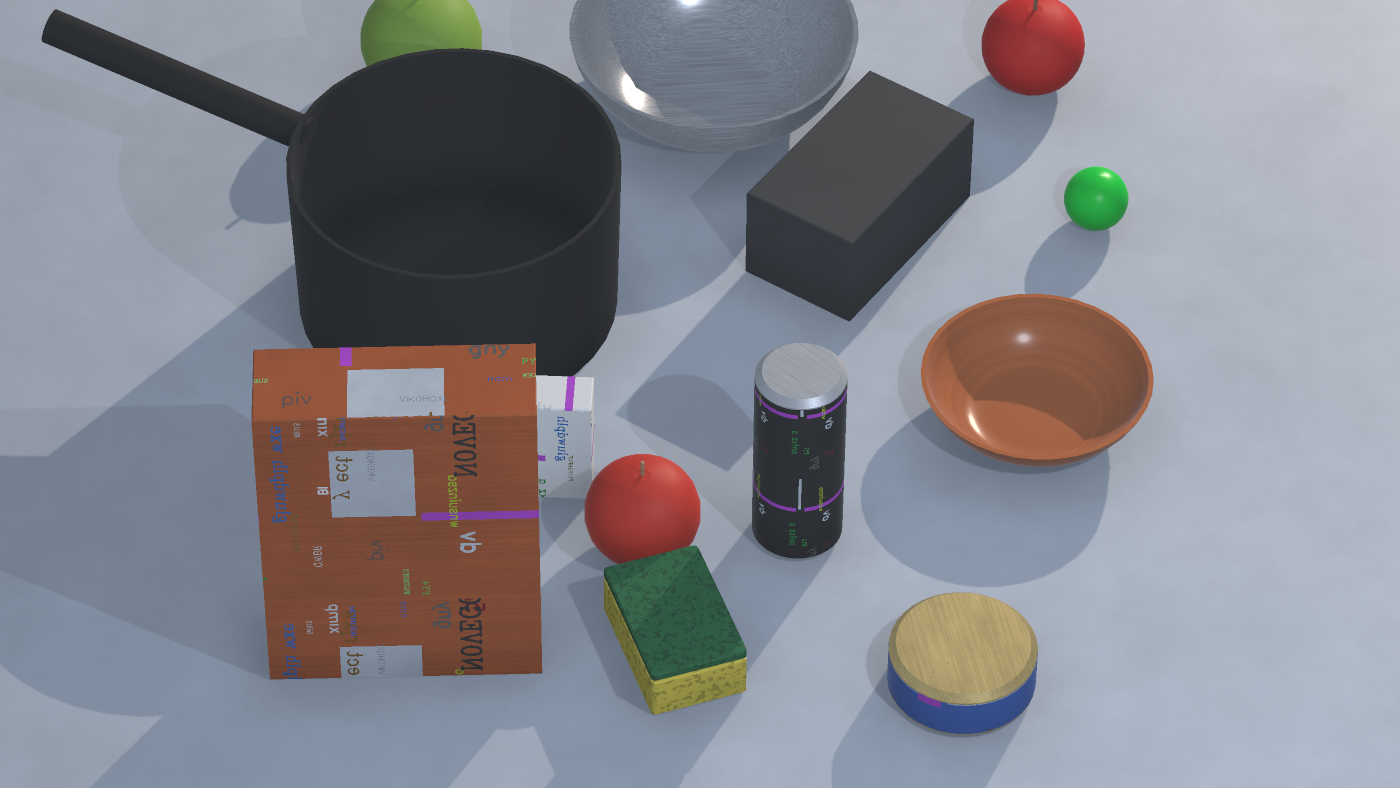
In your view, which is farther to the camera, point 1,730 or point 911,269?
point 911,269

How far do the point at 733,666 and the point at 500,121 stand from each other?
0.439m

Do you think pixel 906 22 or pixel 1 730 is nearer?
pixel 1 730

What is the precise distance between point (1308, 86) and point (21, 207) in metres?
0.815

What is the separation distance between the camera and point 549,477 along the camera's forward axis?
3.360 metres

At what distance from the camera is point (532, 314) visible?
3.377 metres

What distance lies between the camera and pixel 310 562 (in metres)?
3.202

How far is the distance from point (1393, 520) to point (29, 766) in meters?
0.810

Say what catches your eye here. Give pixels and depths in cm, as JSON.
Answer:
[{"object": "box", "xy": [859, 195], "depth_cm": 345.8}, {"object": "ball", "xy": [1096, 198], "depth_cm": 350.5}]

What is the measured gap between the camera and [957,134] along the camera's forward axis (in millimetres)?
3496

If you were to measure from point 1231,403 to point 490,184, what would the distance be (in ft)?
1.586

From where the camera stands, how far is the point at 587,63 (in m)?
3.584

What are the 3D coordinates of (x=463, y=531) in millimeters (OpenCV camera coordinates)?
(-132, 77, 3188)

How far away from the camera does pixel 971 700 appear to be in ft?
10.568

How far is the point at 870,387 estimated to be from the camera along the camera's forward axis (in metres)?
3.438

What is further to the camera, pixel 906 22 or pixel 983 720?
pixel 906 22

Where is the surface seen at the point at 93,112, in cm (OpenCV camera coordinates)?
(-38.2, -17.7, 360.4)

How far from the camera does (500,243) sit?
3517 millimetres
